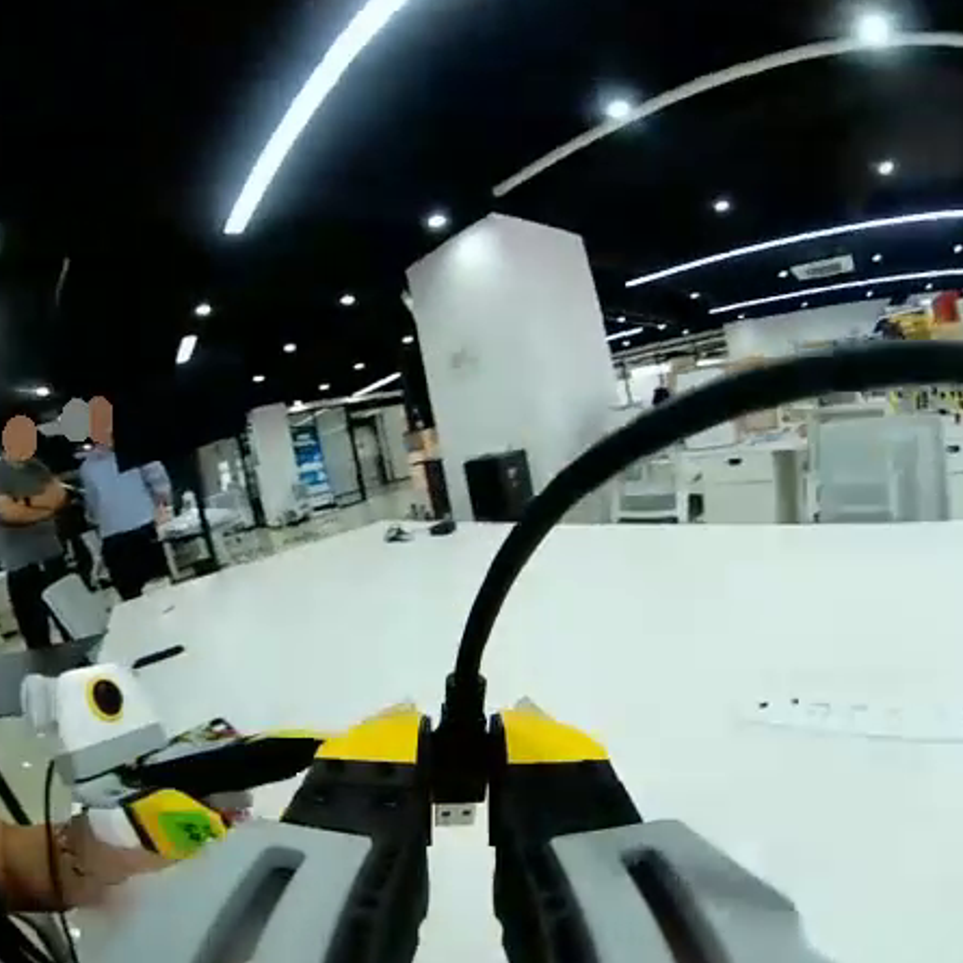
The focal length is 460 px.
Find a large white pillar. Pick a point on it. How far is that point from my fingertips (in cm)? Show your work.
Where the fingertips would meet: at (496, 679), depth ≈ 12.8 cm
Large white pillar: at (507, 310), depth ≈ 286.3 cm
Ahead = object depth - fingertip depth = 286.3 - 12.8 = 273.5 cm
Right of the fingertips ≈ 31.5 cm
Down from the fingertips ≈ -126.2 cm
Distance = √(ahead² + right² + down²) = √(273.5² + 31.5² + (-126.2)²) = 302.9 cm
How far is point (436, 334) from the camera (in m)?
3.347
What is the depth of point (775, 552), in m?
0.670
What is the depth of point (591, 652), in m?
0.533
